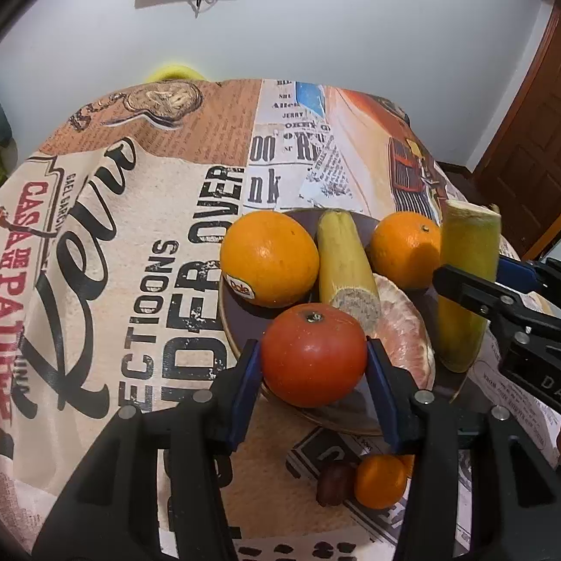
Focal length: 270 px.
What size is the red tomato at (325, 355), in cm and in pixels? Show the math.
True size ≈ 4.4 cm
Edges: (261, 355), (367, 355)
Size in the image = 367 - 261 = 106 px
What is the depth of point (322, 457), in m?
0.129
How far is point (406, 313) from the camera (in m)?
0.170
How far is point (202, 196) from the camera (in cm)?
23.3
